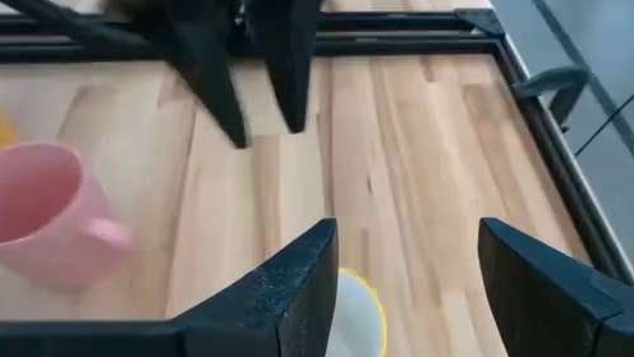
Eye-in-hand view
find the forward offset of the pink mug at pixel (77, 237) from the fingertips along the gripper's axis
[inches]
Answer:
6 in
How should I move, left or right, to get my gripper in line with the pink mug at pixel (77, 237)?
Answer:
left
